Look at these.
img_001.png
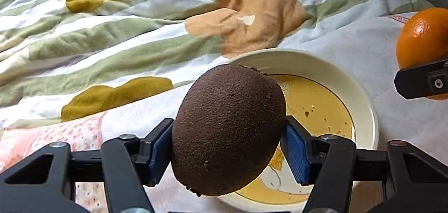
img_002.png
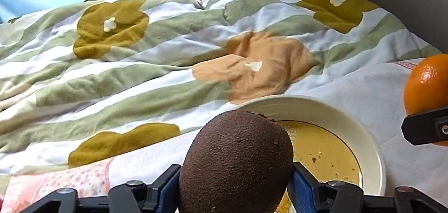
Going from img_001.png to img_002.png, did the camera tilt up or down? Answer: up
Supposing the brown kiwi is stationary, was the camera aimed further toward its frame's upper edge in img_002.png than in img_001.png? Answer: yes
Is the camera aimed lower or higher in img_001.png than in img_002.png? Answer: lower
